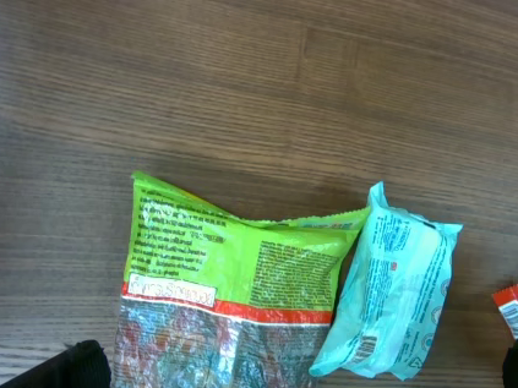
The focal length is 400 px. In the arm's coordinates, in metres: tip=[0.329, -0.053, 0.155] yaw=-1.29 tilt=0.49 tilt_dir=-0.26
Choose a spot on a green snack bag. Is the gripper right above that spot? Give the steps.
Green snack bag: at (229, 282)
Going straight down, the gripper lands at: (242, 271)
Error right in the image ≈ -0.007 m
Error up in the image ≈ -0.006 m
Image right, in the arm's axes = (cos(yaw), sin(yaw)) = (cos(-1.29), sin(-1.29)) = (0.277, -0.961)
Image up, in the arm's axes = (-sin(yaw), cos(yaw)) = (0.961, 0.277)
Move = error right × image right + error up × image up = -0.007 × (0.277, -0.961) + (-0.006) × (0.961, 0.277) = (-0.008, 0.005) m
Target = tip + move = (0.329, -0.053) + (-0.008, 0.005) = (0.321, -0.048) m
Length of the move = √((-0.008)² + 0.005²) = 0.009 m
Lined up (within 0.02 m)? 0.009 < 0.02, so yes
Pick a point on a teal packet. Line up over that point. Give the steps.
Teal packet: at (393, 298)
Going straight down, the gripper lands at: (242, 271)
Error right in the image ≈ 0.093 m
Error up in the image ≈ -0.020 m
Image right, in the arm's axes = (cos(yaw), sin(yaw)) = (cos(-1.29), sin(-1.29)) = (0.277, -0.961)
Image up, in the arm's axes = (-sin(yaw), cos(yaw)) = (0.961, 0.277)
Move = error right × image right + error up × image up = 0.093 × (0.277, -0.961) + (-0.020) × (0.961, 0.277) = (0.007, -0.095) m
Target = tip + move = (0.329, -0.053) + (0.007, -0.095) = (0.336, -0.148) m
Length of the move = √(0.007² + (-0.095)²) = 0.095 m
Lined up before the move (within 0.02 m)? 0.095 ≥ 0.02, so no
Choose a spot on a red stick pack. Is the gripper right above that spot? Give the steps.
Red stick pack: at (516, 300)
Going straight down, the gripper lands at: (242, 271)
Error right in the image ≈ 0.212 m
Error up in the image ≈ -0.034 m
Image right, in the arm's axes = (cos(yaw), sin(yaw)) = (cos(-1.29), sin(-1.29)) = (0.277, -0.961)
Image up, in the arm's axes = (-sin(yaw), cos(yaw)) = (0.961, 0.277)
Move = error right × image right + error up × image up = 0.212 × (0.277, -0.961) + (-0.034) × (0.961, 0.277) = (0.026, -0.213) m
Target = tip + move = (0.329, -0.053) + (0.026, -0.213) = (0.355, -0.266) m
Length of the move = √(0.026² + (-0.213)²) = 0.215 m
Lined up (within 0.02 m)? 0.215 ≥ 0.02, so no
